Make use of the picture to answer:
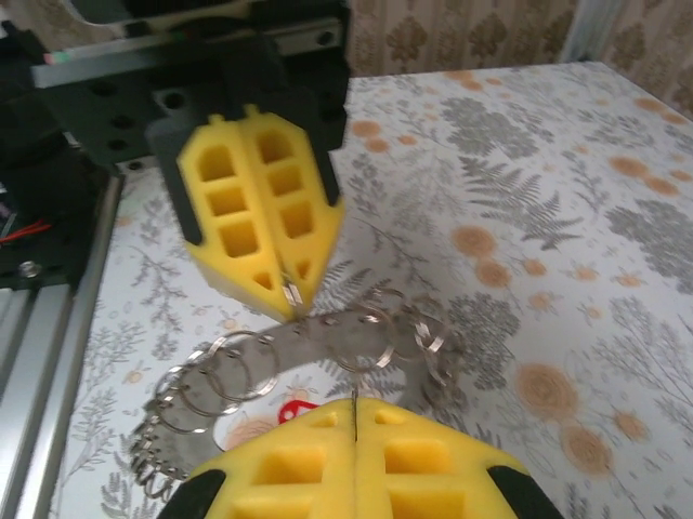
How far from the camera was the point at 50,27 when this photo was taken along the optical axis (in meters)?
0.555

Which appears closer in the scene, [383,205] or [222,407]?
[222,407]

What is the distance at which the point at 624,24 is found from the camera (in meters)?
0.674

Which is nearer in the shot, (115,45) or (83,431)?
(115,45)

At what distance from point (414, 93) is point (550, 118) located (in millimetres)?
183

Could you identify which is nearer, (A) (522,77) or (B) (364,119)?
(B) (364,119)

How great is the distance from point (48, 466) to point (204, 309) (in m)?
0.133

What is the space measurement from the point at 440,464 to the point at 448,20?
74.6 centimetres

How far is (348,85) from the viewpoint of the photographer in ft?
0.552

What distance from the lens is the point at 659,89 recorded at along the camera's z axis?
0.628 m

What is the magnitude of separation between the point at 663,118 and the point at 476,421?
52.8 centimetres

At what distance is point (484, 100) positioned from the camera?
57.9cm

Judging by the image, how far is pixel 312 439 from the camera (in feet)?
0.237

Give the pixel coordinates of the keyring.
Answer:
(319, 330)

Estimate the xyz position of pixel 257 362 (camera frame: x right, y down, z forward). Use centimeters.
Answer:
(-3.0, 3.4, 13.7)

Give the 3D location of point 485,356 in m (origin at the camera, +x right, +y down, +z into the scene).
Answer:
(0.098, 0.070, 0.304)

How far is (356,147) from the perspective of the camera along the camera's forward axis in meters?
0.490

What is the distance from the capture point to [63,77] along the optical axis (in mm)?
120
